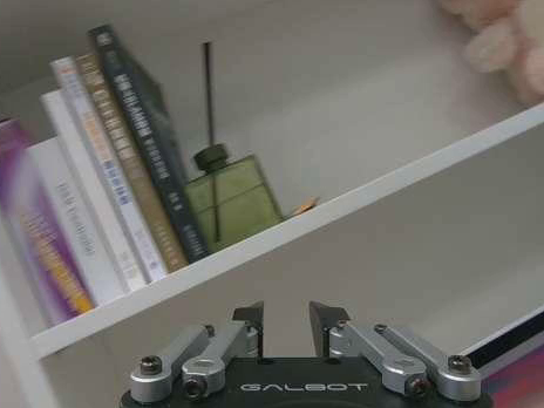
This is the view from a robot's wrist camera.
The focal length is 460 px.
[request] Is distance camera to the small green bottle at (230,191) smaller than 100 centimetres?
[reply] yes
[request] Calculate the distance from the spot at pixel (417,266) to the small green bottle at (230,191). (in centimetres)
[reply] About 32.1 centimetres.
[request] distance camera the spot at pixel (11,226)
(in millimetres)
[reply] That's 420 millimetres.
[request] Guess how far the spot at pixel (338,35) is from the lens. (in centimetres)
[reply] I'd say 70.8 centimetres.
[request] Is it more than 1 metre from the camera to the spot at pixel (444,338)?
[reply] no
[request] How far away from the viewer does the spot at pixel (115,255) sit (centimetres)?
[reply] 42.6 centimetres.
